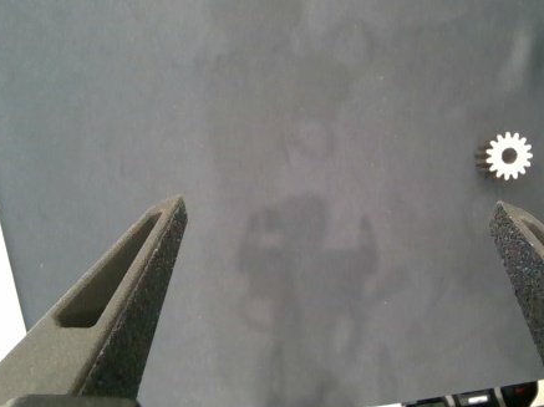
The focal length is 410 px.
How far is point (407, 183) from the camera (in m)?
0.390
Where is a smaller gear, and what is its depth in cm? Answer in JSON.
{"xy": [506, 156], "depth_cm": 37.3}
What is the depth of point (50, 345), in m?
0.071
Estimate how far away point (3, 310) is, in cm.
39.4
